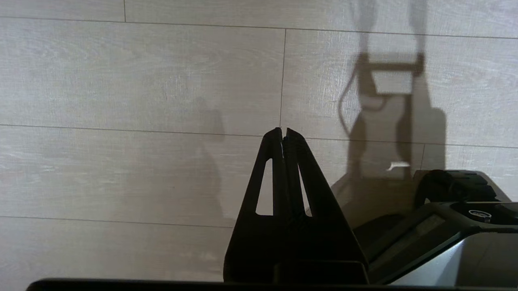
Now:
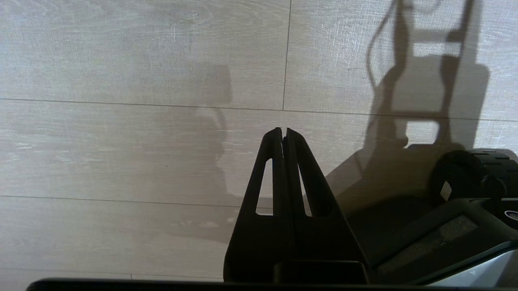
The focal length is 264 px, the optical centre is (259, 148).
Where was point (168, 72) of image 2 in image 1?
[182, 104]
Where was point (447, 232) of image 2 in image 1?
[422, 229]
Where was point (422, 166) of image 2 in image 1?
[406, 187]
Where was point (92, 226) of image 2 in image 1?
[98, 248]
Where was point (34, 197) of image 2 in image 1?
[48, 218]
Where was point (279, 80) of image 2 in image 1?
[276, 110]
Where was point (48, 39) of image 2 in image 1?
[85, 77]
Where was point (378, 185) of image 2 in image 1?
[368, 206]
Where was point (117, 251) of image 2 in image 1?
[120, 275]
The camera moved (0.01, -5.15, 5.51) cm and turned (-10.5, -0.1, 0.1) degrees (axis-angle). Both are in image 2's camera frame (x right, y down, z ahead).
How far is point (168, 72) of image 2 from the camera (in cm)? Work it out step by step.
In image 1: (182, 104)
Lens distortion: small
Corrected for the turn = (182, 104) rotated by (10.5, 0.1, -0.1) degrees = (179, 52)
Shift in y = 52 - 72 = -20 px
Pixels from centre = 52 - 148 = -96 px
Depth = (focal length · move down - pixels from centre · move ahead) / shift = (264 · (-5.15) - (-96) · 5.51) / (-20) = (-1359.6 - (-528.96)) / (-20) = -830.64 / (-20) = 41.5 cm
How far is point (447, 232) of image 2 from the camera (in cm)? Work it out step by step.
In image 1: (422, 229)
Lens distortion: small
Corrected for the turn = (422, 229) rotated by (10.5, 0.1, -0.1) degrees = (417, 178)
Shift in y = 178 - 232 = -54 px
Pixels from centre = 178 - 148 = 30 px
Depth = (focal length · move down - pixels from centre · move ahead) / shift = (264 · (-5.15) - 30 · 5.51) / (-54) = (-1359.6 - 165.3) / (-54) = -1524.9 / (-54) = 28.2 cm
